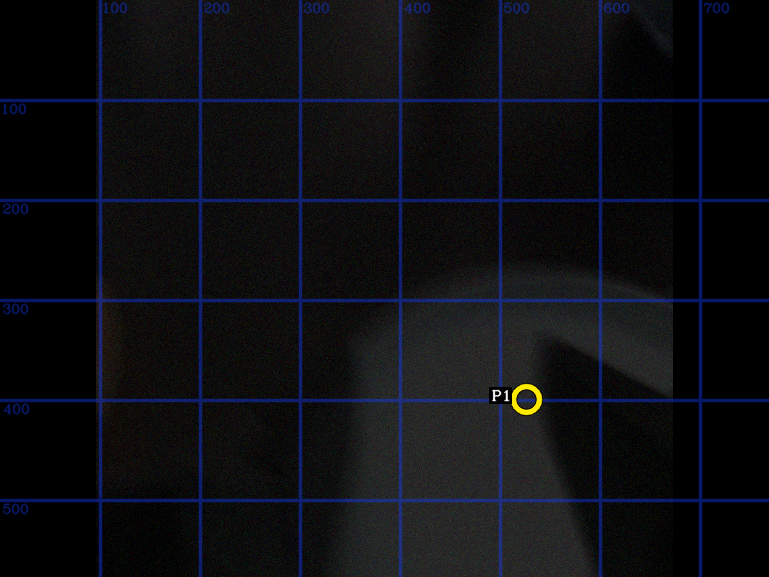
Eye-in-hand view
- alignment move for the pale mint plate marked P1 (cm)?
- right by 3.5 cm, then down by 4.5 cm
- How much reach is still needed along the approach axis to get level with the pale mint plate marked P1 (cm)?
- 6.2 cm
